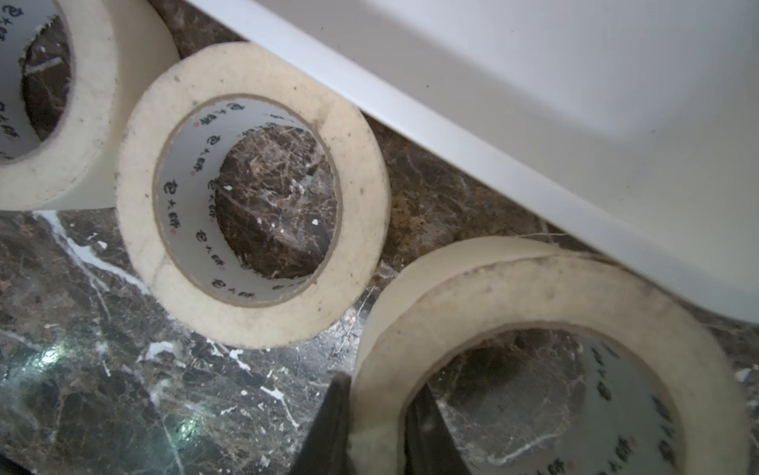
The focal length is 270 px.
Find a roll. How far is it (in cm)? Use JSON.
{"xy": [233, 91], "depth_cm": 10.4}
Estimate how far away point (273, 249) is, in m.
0.147
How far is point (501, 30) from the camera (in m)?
0.125
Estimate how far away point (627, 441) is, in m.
0.088
